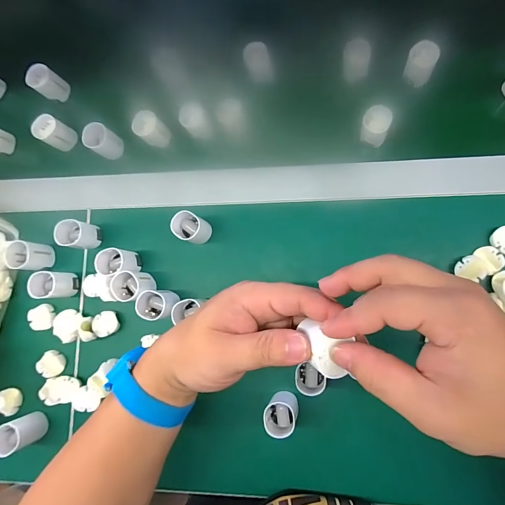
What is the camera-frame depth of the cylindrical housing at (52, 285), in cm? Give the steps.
Edge pixels: (26, 285), (79, 285)
True span across the view ≈ 5.7 cm
Span in the image = 79 − 26 = 53 px
Focal length ≈ 330 px
Depth = focal length × true span ÷ span in the image = 330 × 5.7 ÷ 53 = 35.5 cm
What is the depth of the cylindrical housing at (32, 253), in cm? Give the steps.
Edge pixels: (4, 254), (55, 256)
True span across the view ≈ 5.8 cm
Span in the image = √((55 − 4)² + (256 − 254)²) = 51 px
Depth = focal length × true span ÷ span in the image = 330 × 5.8 ÷ 51 = 37.5 cm
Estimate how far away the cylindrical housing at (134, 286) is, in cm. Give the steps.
Edge pixels: (109, 286), (156, 286)
True span across the view ≈ 5.1 cm
Span in the image = 156 − 109 = 47 px
Depth = focal length × true span ÷ span in the image = 330 × 5.1 ÷ 47 = 35.8 cm
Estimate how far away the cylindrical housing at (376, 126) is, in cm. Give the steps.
Edge pixels: (383, 105), (367, 143)
True span across the view ≈ 4.4 cm
Span in the image = √((383 − 367)² + (143 − 105)²) = 41 px
Depth = focal length × true span ÷ span in the image = 330 × 4.4 ÷ 41 = 35.4 cm
